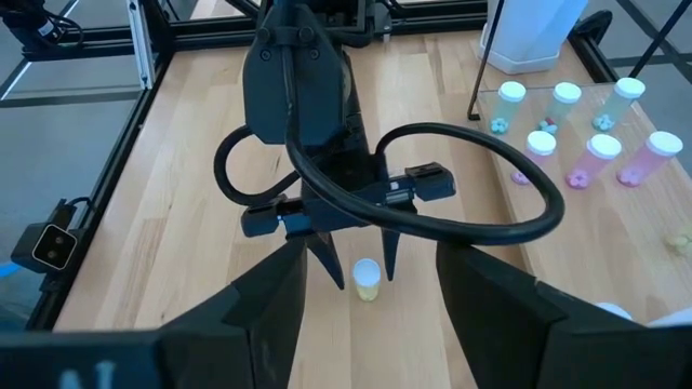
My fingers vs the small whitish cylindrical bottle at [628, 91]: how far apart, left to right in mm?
297 millimetres to the right.
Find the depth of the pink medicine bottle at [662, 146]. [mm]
327 millimetres.
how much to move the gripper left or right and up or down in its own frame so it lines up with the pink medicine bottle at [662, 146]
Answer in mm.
289 millimetres to the right; 22 millimetres down.
